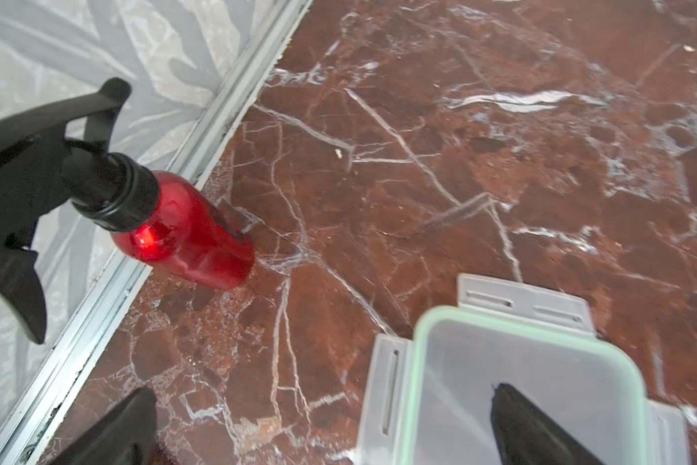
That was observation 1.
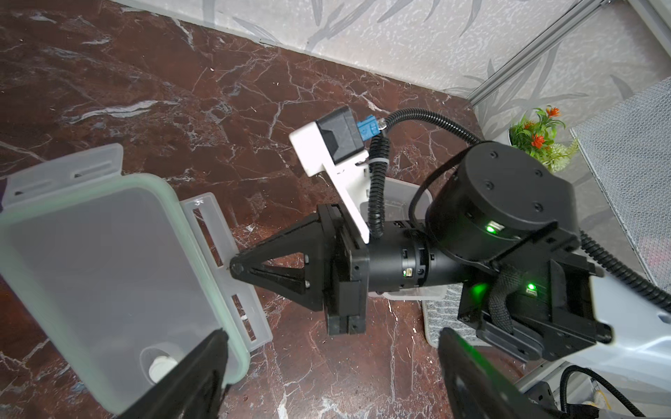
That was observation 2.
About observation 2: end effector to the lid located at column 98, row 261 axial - 6.2 centimetres.
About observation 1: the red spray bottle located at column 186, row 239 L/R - Left.
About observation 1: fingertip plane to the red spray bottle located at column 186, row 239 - 9.3 centimetres.
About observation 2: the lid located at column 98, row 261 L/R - Left.
